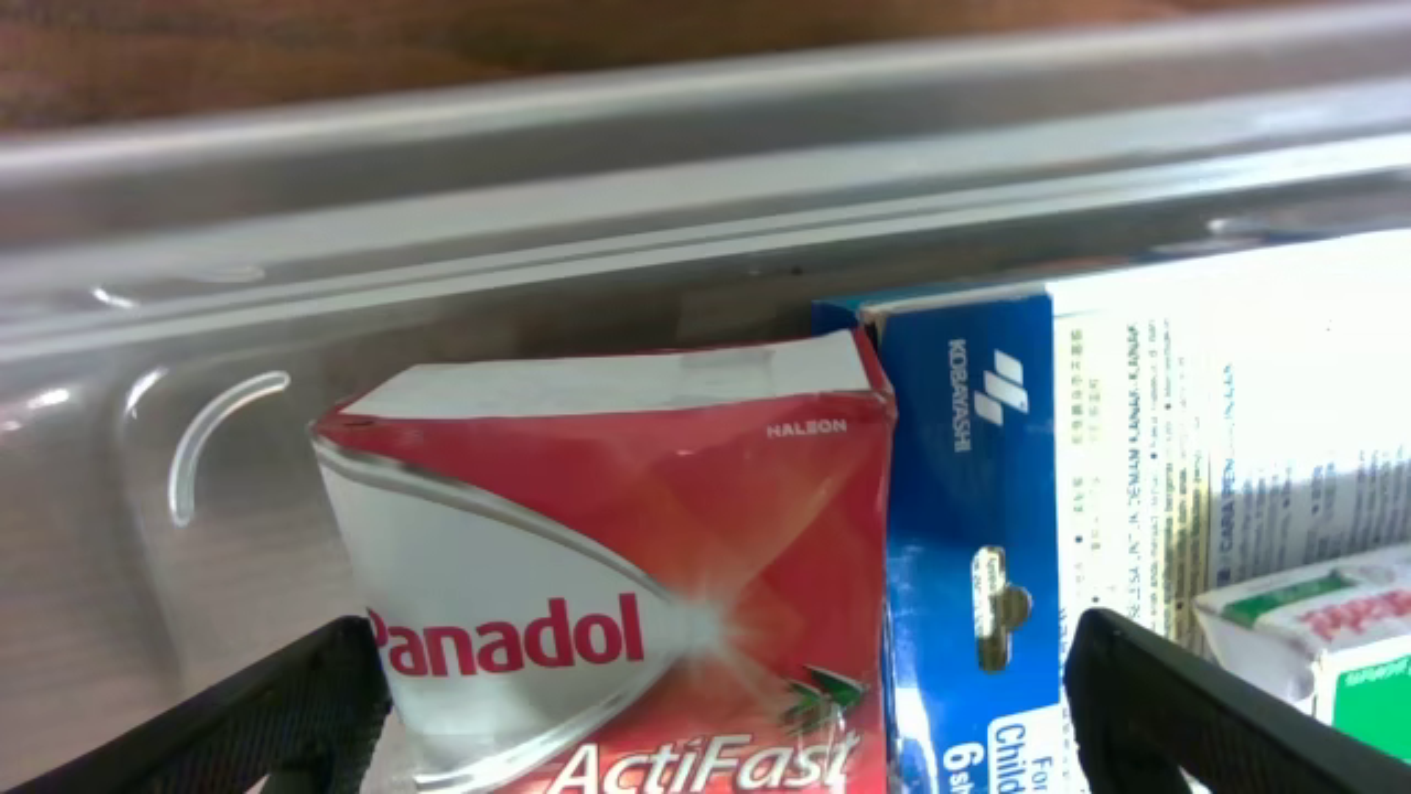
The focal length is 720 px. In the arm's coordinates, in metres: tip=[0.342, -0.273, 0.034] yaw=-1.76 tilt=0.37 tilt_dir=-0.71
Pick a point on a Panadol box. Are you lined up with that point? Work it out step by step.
Panadol box: pixel (620, 554)
Spot straight below the gripper: (700, 651)
Error right in the picture: about -0.012 m
Error up in the picture: about 0.021 m
Picture right, in the arm's axes = (cos(yaw), sin(yaw)) = (cos(-1.76), sin(-1.76)) = (-0.188, -0.982)
Picture up, in the arm's axes = (-sin(yaw), cos(yaw)) = (0.982, -0.188)
Move = error right * picture right + error up * picture up = -0.012 * (-0.188, -0.982) + 0.021 * (0.982, -0.188) = (0.023, 0.008) m
New position = tip + move = (0.342, -0.273) + (0.023, 0.008) = (0.365, -0.265) m
Distance to move = sqrt(0.023^2 + 0.008^2) = 0.024 m
Lined up (within 0.02 m)? 0.024 >= 0.02, so no
